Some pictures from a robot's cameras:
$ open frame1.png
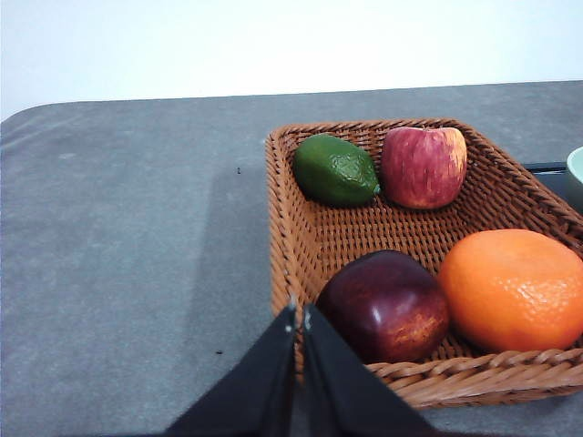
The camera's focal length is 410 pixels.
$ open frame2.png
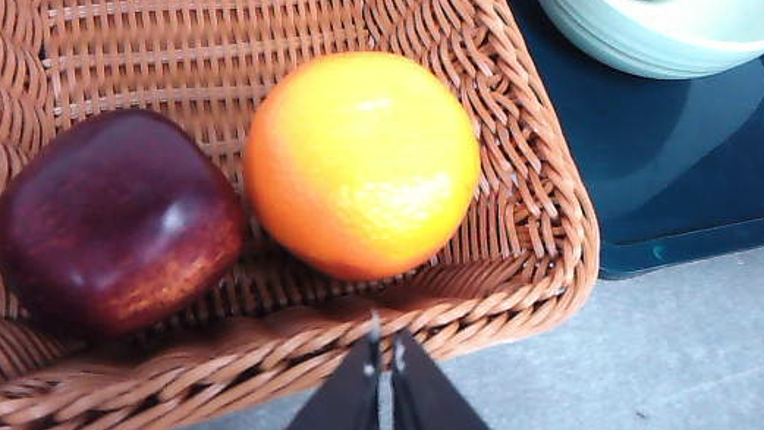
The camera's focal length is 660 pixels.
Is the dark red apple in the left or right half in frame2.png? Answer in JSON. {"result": "left"}
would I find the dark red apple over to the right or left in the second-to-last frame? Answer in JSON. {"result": "right"}
